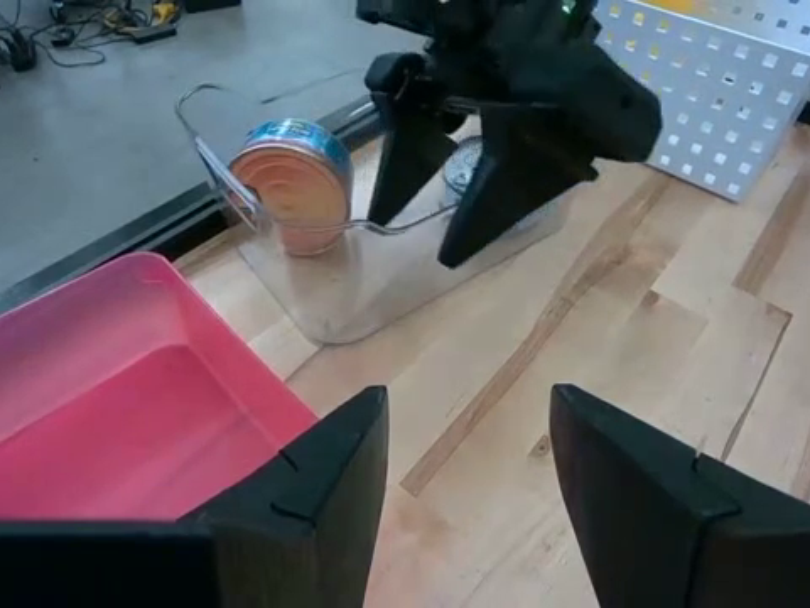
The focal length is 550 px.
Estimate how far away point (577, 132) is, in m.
0.22
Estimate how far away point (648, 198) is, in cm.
45.4
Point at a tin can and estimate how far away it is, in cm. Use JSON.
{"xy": [292, 178], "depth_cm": 30.7}
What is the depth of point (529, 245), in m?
0.41
